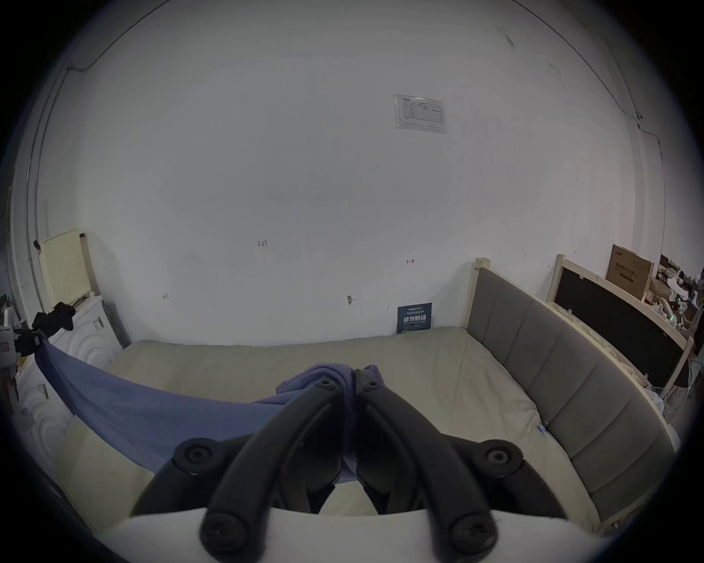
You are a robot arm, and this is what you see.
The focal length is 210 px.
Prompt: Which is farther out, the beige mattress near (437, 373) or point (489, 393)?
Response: The beige mattress near (437, 373).

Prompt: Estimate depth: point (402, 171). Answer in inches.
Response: 28.7 inches.

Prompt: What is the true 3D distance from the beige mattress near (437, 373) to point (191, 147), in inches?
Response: 52.8 inches.

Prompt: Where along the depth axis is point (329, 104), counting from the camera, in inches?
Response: 23.6 inches.

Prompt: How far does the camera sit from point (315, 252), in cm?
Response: 82.0 centimeters.

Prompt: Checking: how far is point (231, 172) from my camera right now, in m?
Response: 0.657 meters.

